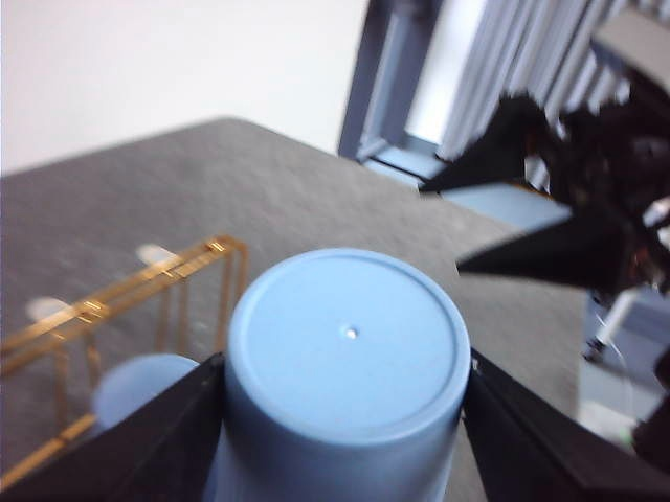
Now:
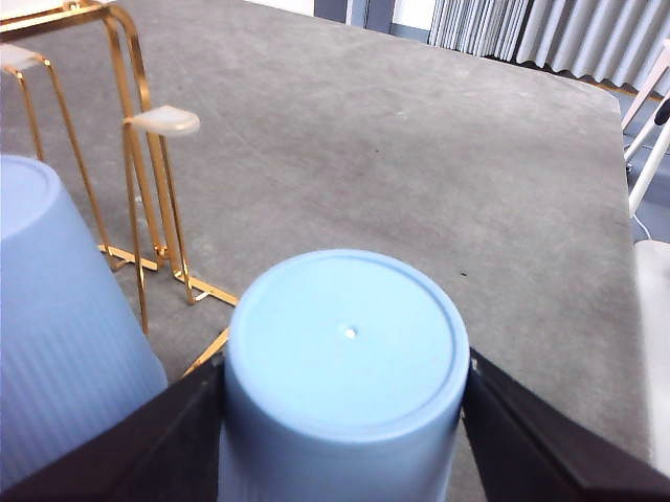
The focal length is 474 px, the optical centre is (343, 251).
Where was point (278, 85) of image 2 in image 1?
[311, 225]
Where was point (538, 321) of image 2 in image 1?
hidden
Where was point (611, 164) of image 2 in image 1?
[572, 327]
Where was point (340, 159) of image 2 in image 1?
hidden
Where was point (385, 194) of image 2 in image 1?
hidden
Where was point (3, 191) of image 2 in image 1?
hidden
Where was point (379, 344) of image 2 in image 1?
moved
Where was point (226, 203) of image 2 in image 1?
hidden
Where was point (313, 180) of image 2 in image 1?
hidden
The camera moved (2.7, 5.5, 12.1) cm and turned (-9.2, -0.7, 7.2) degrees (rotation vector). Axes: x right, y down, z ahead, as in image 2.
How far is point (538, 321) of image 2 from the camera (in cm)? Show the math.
In image 1: hidden, so can't triangulate
Depth ≈ 33.1 cm
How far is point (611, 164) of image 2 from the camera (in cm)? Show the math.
In image 1: (572, 327)
Lens distortion: small
Corrected for the turn = (572, 327) rotated by (9.2, 0.7, -7.2) degrees = (580, 221)
Disparity in y = 221 − 164 = 57 px
Pixels from centre = 221 − 251 = -30 px
Depth = (focal length × move down − pixels from centre × move ahead) / disparity = (474 × 5.5 − (-30) × 12.1) / 57 = (2607 − (-363)) / 57 = 2970 / 57 = 52.1 cm
